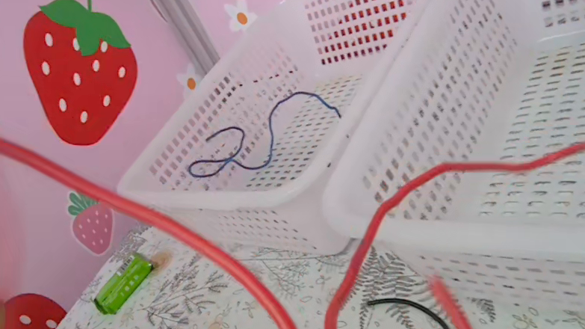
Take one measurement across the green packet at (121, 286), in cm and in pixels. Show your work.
Physical size: about 7.3 cm
Edges: (100, 311), (145, 259)
Size in pixels = sqrt((145 - 100)^2 + (311 - 259)^2) = 69 px
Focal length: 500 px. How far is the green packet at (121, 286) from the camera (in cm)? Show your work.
Depth = focal length * physical size / size in pixels = 500 * 7.3 / 69 = 52.9 cm
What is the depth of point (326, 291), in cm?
41.0
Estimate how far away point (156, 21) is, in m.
0.796
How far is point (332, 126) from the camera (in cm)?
56.8
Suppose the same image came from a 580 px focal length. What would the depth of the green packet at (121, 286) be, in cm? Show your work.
Depth = focal length * physical size / size in pixels = 580 * 7.3 / 69 = 61.4 cm
